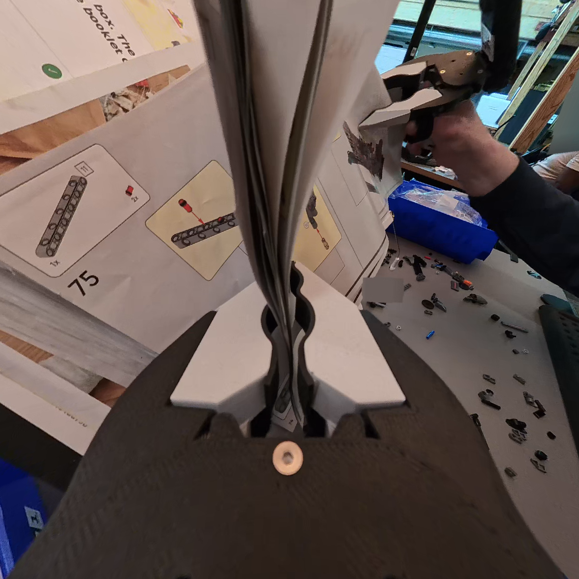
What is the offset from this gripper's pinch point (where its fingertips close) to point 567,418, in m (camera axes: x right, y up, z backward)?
(0.407, -0.204, -0.204)

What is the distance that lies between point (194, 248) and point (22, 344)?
0.262ft

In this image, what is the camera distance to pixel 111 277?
4.30 inches

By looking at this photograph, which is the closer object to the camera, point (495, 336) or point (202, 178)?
point (202, 178)

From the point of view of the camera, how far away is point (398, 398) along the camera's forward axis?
6.4 centimetres

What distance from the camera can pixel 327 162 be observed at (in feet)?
0.650

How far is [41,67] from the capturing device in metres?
0.108

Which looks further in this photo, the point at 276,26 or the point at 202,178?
the point at 202,178

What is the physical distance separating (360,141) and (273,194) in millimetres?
301

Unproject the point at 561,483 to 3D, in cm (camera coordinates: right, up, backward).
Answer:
(32.4, -23.1, -29.0)

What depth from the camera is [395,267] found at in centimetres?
57.2

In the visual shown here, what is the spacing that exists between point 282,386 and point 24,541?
0.188m

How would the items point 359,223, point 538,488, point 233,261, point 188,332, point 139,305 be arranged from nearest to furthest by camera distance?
point 188,332
point 139,305
point 233,261
point 359,223
point 538,488

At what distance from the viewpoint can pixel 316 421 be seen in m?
0.260

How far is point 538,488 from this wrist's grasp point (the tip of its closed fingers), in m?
0.401

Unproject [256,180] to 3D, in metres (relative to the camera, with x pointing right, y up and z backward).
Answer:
(-0.009, 0.029, -0.063)

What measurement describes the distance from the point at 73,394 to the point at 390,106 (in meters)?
0.427

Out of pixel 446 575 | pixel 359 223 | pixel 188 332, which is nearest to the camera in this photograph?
pixel 446 575

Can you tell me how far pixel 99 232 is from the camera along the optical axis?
10.7 centimetres

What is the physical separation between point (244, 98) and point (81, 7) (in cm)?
15.1

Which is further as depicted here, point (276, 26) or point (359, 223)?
point (359, 223)

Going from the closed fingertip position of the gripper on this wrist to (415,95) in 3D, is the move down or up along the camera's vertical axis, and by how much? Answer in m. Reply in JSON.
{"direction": "up", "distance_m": 0.238}

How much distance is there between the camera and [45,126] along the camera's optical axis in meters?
0.105

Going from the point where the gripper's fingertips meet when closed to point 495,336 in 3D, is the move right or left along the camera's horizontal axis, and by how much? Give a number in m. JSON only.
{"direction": "right", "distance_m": 0.388}

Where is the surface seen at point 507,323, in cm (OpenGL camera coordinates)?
(44.3, -6.9, -49.3)

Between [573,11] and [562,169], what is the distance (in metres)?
6.103

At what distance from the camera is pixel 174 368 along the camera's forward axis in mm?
71
